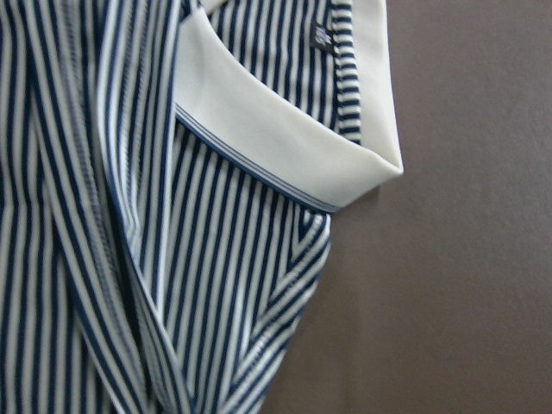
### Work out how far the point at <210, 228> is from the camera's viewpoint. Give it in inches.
Maybe 7.6in.

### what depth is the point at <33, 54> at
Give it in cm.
Looks like 18.4cm.

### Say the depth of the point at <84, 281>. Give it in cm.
That's 17.7cm.

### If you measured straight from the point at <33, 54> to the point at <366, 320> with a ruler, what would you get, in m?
roughly 0.205m

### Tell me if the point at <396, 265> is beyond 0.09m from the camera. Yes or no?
Yes

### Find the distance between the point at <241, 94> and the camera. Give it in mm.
I'd estimate 200mm.

